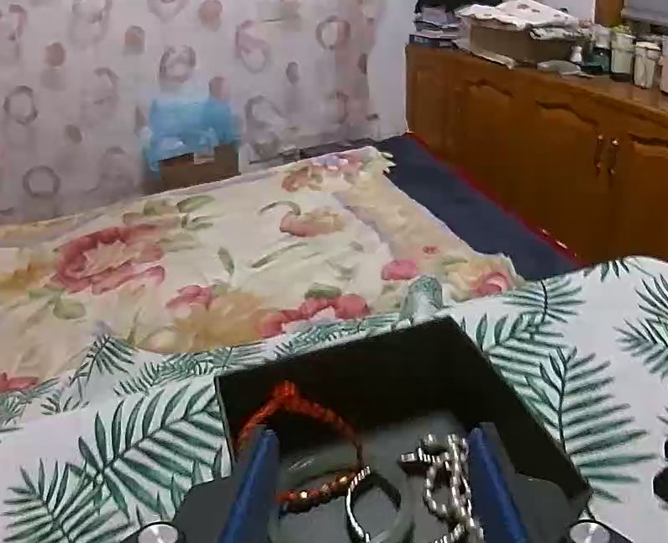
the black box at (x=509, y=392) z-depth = 22.2 cm
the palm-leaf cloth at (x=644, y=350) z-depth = 31.4 cm
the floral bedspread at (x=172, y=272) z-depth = 99.8 cm
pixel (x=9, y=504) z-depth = 23.3 cm
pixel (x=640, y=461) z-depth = 23.8 cm
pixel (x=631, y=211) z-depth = 129.9 cm
